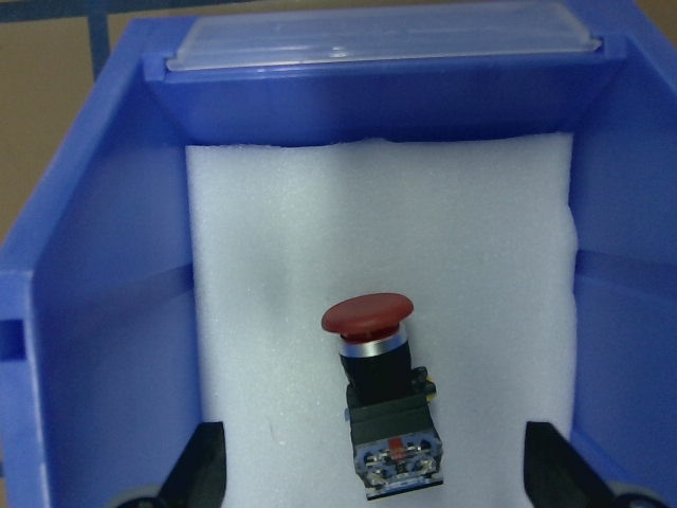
**Would the gripper still be short of the red button at (365, 318) after advancing 6.4cm in the direction it points?**
No.

**Compute the x-y correction (tool frame, no approach) needed to point the gripper at the blue bin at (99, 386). Measure in centimeters. Tell me briefly.**
You'd go 8.4cm left and 2.0cm up.

**How far does the hand need to go straight ahead to be even with the white foam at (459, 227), in centimeters? Tell me briefly.**
The white foam: 6.8cm.

**From the hand camera, give the white foam's vertical offset from the gripper centerline. Measure in centimeters. Tell me briefly.**
Just 6.3cm up.

**Shift needed to aim at the red button at (365, 318), excluding any forward motion, in centimeters? Tell me briefly.**
Translate 0.3cm left and 3.0cm up.

**Which side would I find the white foam on relative to my fingers, left or right? Tell me briefly.**
The answer is right.

